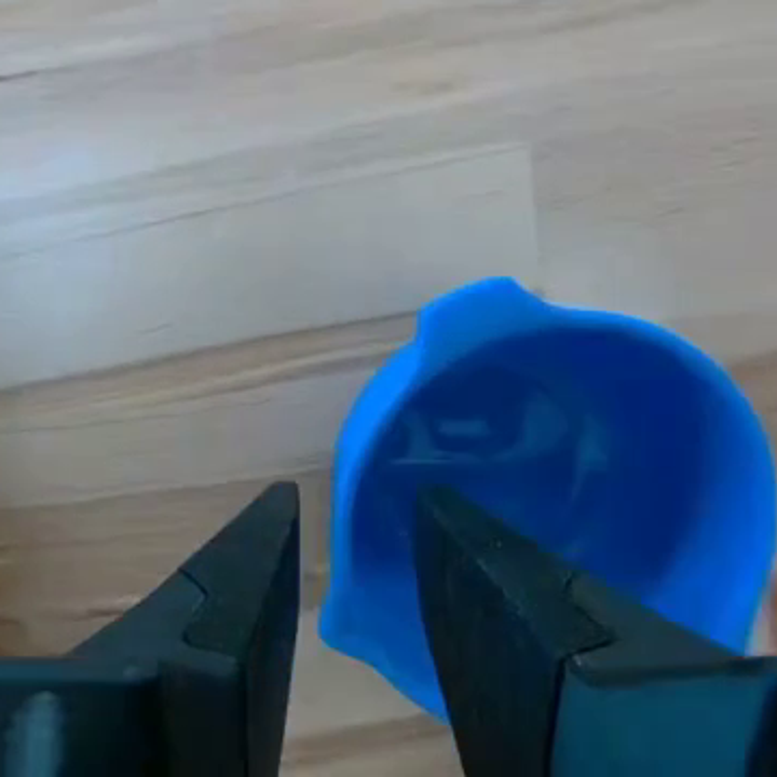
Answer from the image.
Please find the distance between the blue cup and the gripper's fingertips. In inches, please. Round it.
2 inches
